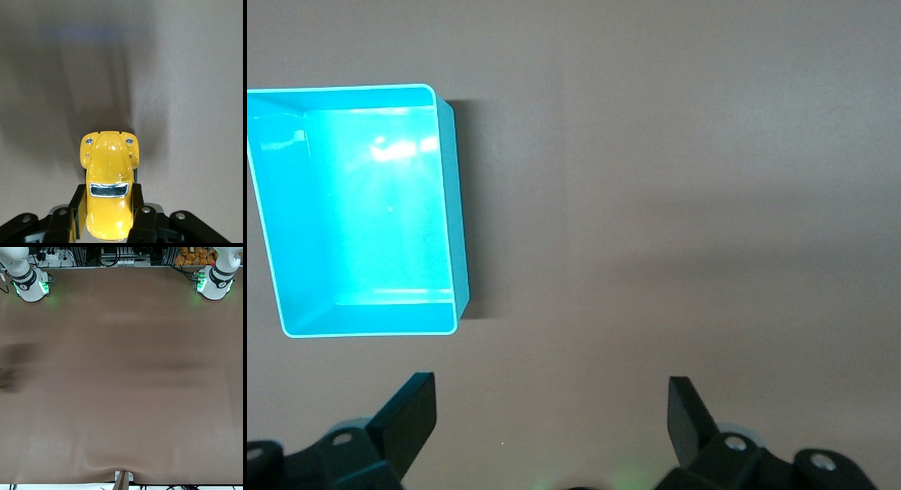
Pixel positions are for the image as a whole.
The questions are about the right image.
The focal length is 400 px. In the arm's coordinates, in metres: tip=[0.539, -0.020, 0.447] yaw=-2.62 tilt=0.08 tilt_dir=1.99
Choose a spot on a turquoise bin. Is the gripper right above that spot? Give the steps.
Turquoise bin: pixel (454, 215)
Going straight down, the gripper lands at: (573, 241)
Offset right in the image ≈ -0.165 m
Offset up in the image ≈ 0.048 m
Image right, in the arm's axes = (cos(yaw), sin(yaw)) = (cos(-2.62), sin(-2.62)) = (-0.867, -0.498)
Image up, in the arm's axes = (-sin(yaw), cos(yaw)) = (0.498, -0.867)
Move = offset right · image right + offset up · image up = -0.165 · (-0.867, -0.498) + 0.048 · (0.498, -0.867) = (0.167, 0.041) m
New position = tip + move = (0.539, -0.020) + (0.167, 0.041) = (0.706, 0.021) m
Distance to move = √(0.167² + 0.041²) = 0.172 m
Lined up (within 0.02 m)? 0.172 ≥ 0.02, so no
